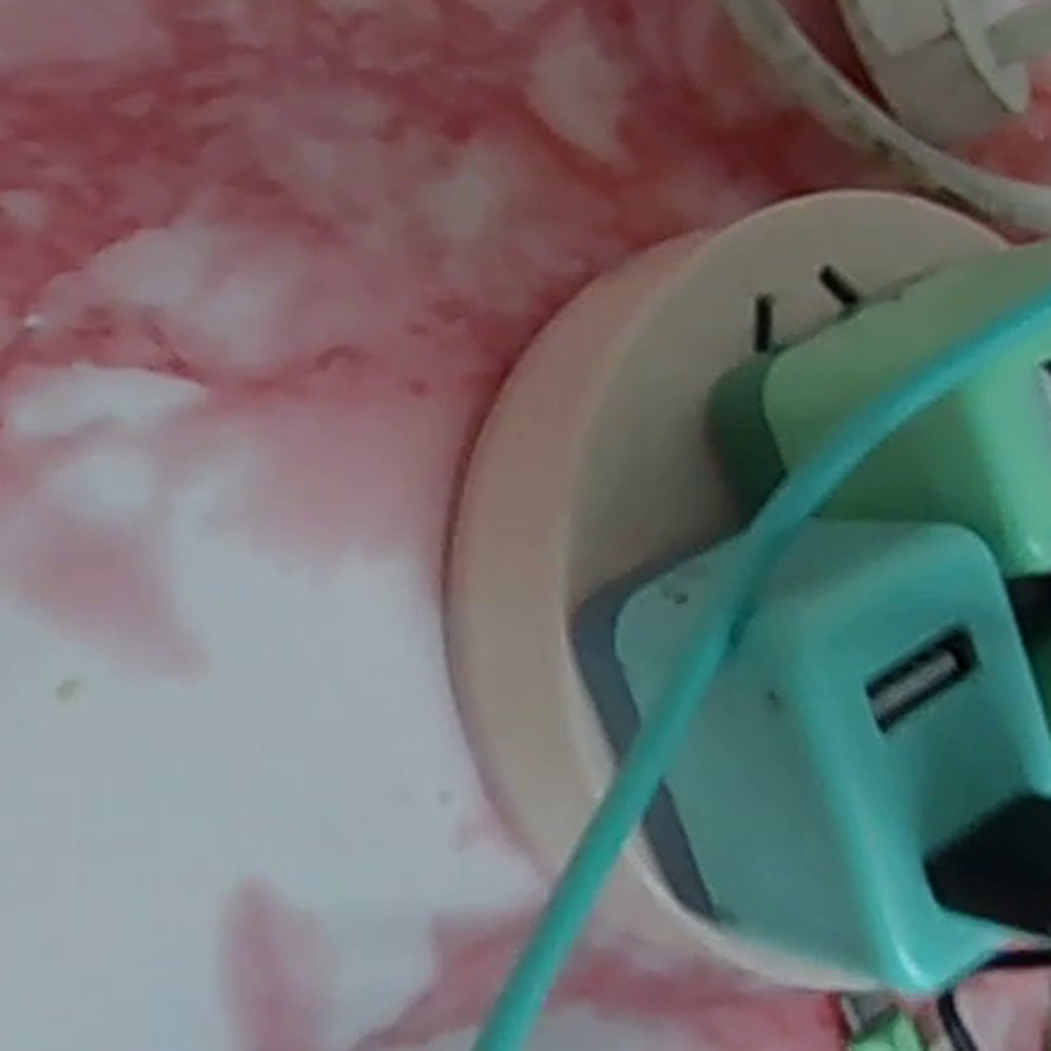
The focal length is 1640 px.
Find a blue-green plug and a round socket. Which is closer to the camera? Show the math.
Blue-green plug: pixel (850, 737), depth ≈ 13.2 cm
Round socket: pixel (515, 544), depth ≈ 18.5 cm
Comparison: 13.2 < 18.5
Closer to the camera: blue-green plug
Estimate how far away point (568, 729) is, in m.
0.18
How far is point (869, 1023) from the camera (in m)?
0.22
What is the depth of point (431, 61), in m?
0.21
